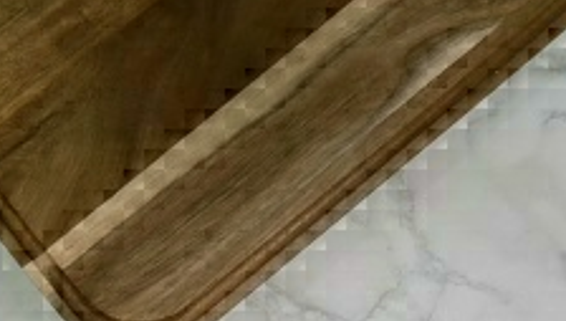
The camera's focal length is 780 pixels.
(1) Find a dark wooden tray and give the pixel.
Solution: x=137, y=97
